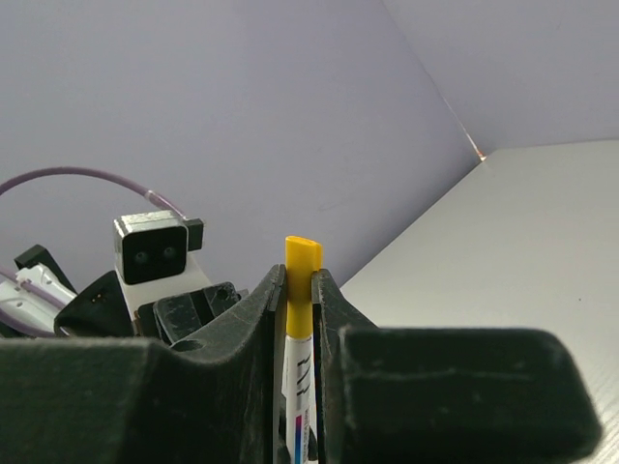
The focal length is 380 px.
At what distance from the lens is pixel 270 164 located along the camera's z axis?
30.88 inches

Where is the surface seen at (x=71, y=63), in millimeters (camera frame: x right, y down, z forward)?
(-429, -290, 656)

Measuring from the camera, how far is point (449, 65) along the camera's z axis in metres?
0.794

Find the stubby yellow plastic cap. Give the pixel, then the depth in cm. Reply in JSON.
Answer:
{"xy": [301, 266], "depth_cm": 14.5}

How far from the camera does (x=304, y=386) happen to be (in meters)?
0.160

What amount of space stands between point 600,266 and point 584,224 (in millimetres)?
88

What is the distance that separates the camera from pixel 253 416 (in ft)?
0.230

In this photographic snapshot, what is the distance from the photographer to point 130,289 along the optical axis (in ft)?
0.814

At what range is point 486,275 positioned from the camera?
546mm

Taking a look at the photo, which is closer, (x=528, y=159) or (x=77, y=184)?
(x=77, y=184)

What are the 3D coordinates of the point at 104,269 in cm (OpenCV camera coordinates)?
(-39.3, 7.4, 70.0)

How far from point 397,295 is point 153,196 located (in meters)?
0.462

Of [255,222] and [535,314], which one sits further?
[255,222]

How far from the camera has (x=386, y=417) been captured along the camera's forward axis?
2.9 cm

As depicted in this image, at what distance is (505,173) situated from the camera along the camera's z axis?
0.755m

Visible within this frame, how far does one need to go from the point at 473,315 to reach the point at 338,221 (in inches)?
15.70

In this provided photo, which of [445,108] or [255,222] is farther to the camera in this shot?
[445,108]

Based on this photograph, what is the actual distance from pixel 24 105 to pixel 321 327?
2.577 ft
